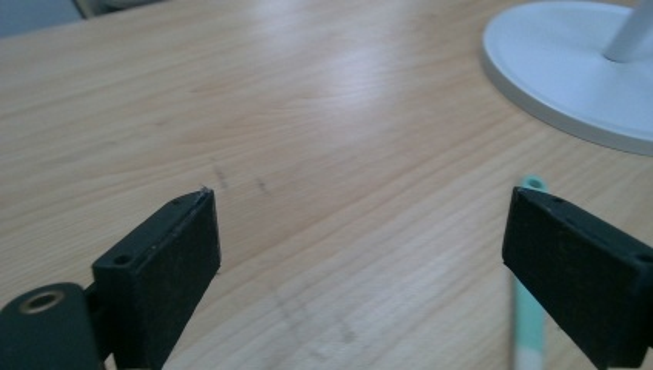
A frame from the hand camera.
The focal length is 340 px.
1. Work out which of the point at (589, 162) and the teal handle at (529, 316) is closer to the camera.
The teal handle at (529, 316)
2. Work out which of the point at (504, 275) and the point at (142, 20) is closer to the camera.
The point at (504, 275)
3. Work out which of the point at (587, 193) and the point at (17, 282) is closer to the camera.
The point at (17, 282)
